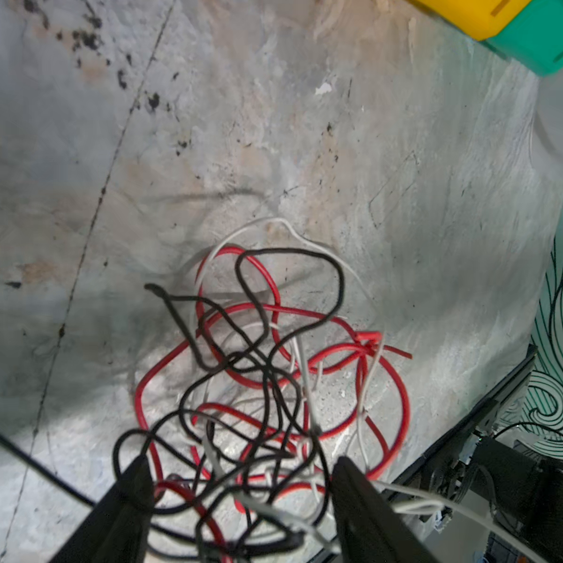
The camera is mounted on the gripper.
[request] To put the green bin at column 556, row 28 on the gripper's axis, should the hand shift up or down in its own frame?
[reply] up
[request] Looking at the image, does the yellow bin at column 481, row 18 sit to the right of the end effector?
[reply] yes
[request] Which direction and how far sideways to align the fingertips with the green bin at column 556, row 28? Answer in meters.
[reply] 0.196 right
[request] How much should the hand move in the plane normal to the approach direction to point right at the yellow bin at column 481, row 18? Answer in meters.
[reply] 0.121 right and 0.130 up
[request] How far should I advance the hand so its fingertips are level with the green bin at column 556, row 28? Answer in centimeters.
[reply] 17.7
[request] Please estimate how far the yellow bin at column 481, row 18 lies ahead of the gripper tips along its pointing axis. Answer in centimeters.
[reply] 13.4
